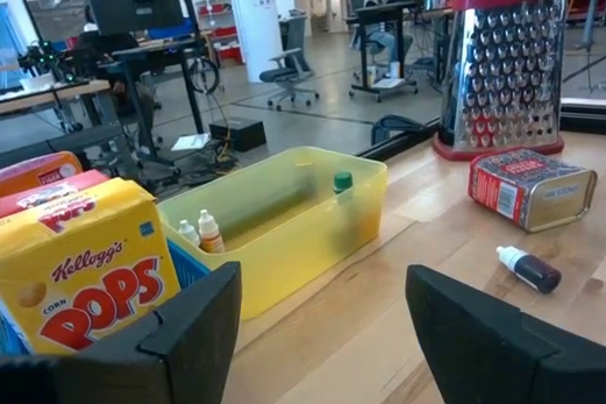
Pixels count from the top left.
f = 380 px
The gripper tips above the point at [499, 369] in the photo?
Yes.
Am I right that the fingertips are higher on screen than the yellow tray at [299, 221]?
No.
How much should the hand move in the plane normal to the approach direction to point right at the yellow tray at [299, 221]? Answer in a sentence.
It's 0.4 centimetres to the left and 4.6 centimetres down in the gripper's frame.
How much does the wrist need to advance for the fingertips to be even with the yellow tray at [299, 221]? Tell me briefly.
Looks like 16.4 centimetres.
